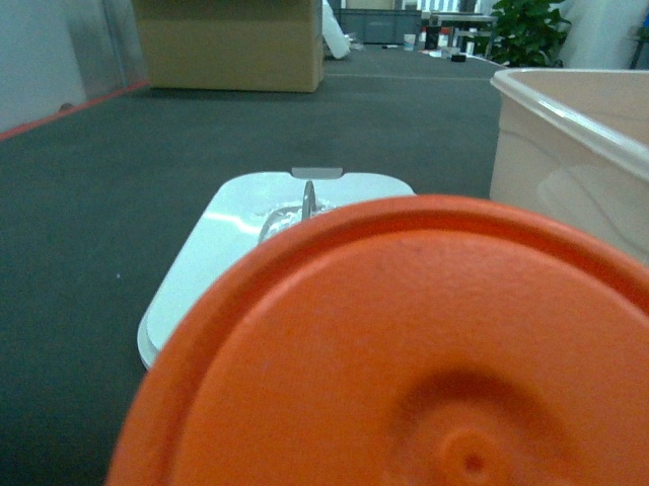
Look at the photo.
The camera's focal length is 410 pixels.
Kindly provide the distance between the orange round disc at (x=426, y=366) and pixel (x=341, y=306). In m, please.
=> 0.016 meters.
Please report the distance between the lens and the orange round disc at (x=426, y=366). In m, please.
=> 0.063 meters.
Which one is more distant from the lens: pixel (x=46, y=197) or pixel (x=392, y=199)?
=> Pixel (x=46, y=197).
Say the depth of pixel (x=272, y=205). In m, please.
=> 0.453 meters.
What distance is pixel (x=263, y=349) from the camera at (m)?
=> 0.065 meters.
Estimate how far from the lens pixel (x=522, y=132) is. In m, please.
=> 0.337 meters.
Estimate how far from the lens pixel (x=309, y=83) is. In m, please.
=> 1.100 meters.
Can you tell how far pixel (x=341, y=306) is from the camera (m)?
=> 0.068 meters.
